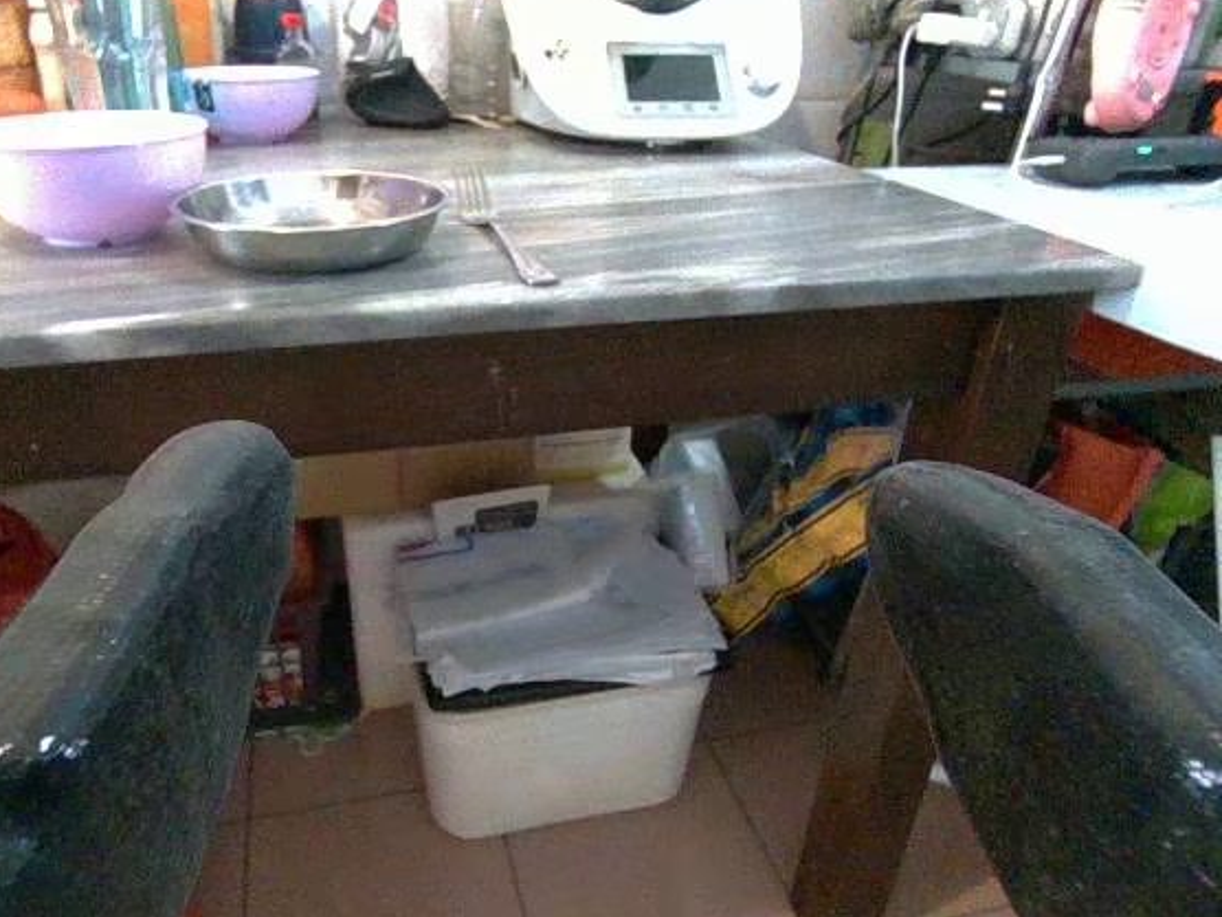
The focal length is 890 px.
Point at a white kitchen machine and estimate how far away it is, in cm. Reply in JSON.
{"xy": [647, 34], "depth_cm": 79.6}
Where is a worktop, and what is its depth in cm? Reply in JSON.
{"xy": [739, 227], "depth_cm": 56.1}
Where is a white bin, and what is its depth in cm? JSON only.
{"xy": [559, 759], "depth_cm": 89.7}
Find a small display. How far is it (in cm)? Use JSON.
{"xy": [673, 78], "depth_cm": 78.7}
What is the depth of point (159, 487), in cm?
7.9
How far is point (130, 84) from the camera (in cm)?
60.9
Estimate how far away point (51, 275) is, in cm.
44.4
